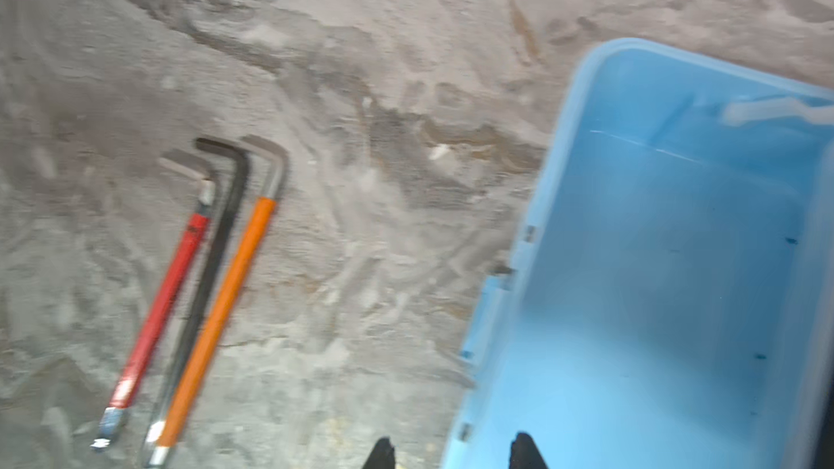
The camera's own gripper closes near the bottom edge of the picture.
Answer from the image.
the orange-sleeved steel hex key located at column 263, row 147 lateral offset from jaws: 12.5 centimetres to the left
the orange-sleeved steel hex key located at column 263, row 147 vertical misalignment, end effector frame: 1.9 centimetres up
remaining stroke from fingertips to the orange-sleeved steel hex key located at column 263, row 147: 20.9 centimetres
